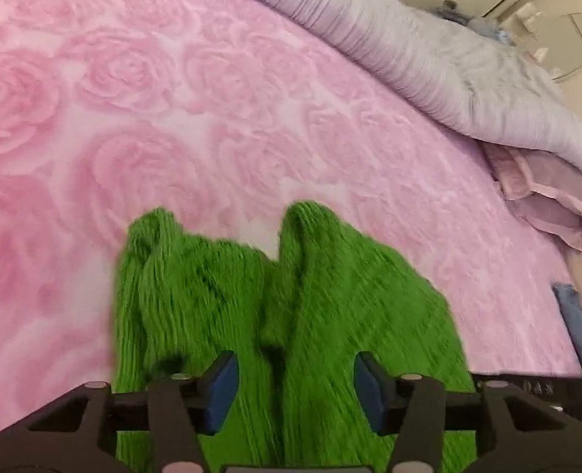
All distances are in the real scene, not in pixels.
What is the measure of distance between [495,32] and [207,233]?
1.84 m

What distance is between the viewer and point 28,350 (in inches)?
5.68

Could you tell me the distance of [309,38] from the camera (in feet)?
1.95

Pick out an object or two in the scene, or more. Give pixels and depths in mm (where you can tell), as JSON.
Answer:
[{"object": "green knitted garment", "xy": [306, 308]}, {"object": "pink rose bedspread", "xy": [42, 113], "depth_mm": 222}, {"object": "rolled lilac-grey quilt", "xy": [411, 45], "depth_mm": 666}]

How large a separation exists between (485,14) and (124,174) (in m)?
2.39

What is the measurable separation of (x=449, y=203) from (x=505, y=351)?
0.25 meters

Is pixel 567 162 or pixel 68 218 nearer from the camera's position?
pixel 68 218

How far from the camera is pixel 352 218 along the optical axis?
39.0 cm

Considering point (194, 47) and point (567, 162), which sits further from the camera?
point (567, 162)

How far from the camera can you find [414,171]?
0.57m

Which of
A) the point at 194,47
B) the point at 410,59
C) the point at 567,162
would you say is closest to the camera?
the point at 194,47

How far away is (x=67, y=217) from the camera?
0.643ft

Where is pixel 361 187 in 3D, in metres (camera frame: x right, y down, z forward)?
(0.079, -0.056, 0.439)

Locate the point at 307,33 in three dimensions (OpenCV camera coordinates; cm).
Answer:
(2.7, -34.4, 60.4)

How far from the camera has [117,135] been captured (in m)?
0.26

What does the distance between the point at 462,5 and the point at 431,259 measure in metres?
2.09

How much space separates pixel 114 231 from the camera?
0.21 m

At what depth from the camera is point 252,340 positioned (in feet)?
0.58
